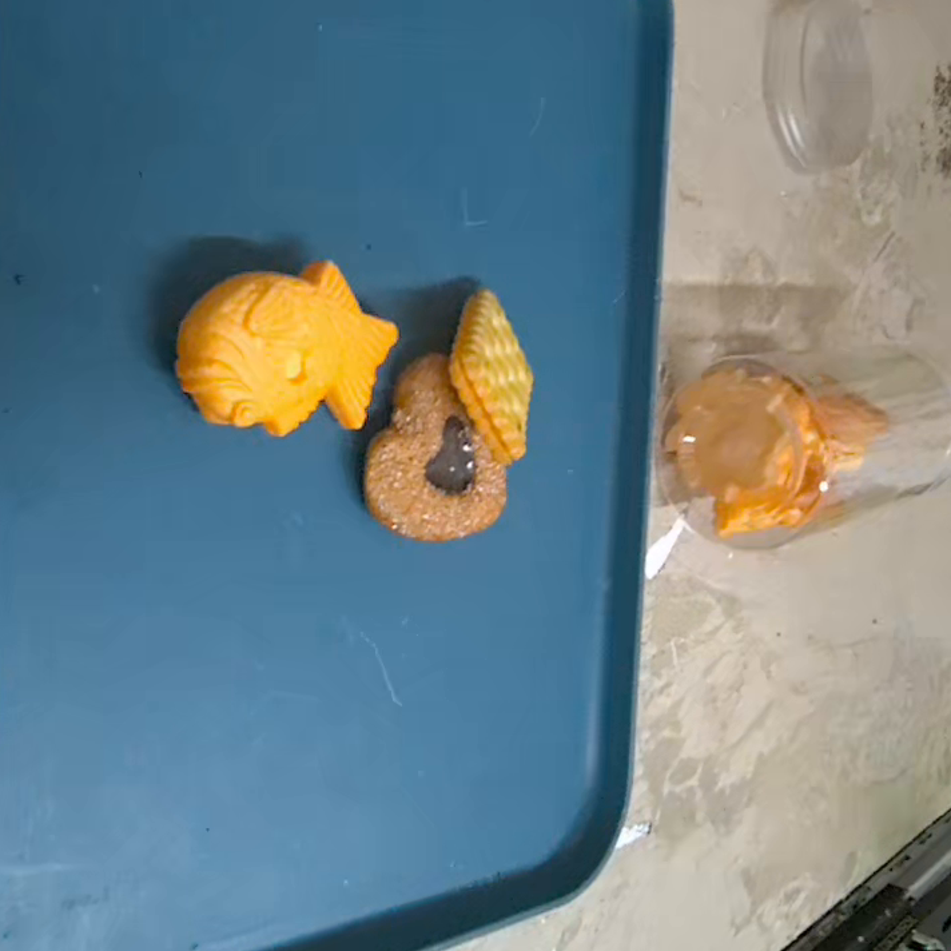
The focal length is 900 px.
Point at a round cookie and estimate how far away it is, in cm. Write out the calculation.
Position in the image: (433, 472)
Opposite edges: (394, 406), (462, 537)
Apparent span = sqrt((462 - 394)^2 + (537 - 406)^2) = 148 px
Physical span ≈ 4.0 cm
Depth = focal length * physical span / apparent span = 900 * 4.0 / 148 = 24.3 cm
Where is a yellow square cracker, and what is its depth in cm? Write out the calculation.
Position in the image: (486, 366)
Opposite edges: (462, 314), (526, 449)
Apparent span = sqrt((526 - 462)^2 + (449 - 314)^2) = 149 px
Physical span ≈ 3.8 cm
Depth = focal length * physical span / apparent span = 900 * 3.8 / 149 = 23.0 cm
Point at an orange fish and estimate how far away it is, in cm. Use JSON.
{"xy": [282, 343], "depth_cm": 20.6}
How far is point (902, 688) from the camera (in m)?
0.488
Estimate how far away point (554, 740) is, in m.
0.302
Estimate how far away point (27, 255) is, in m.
0.187
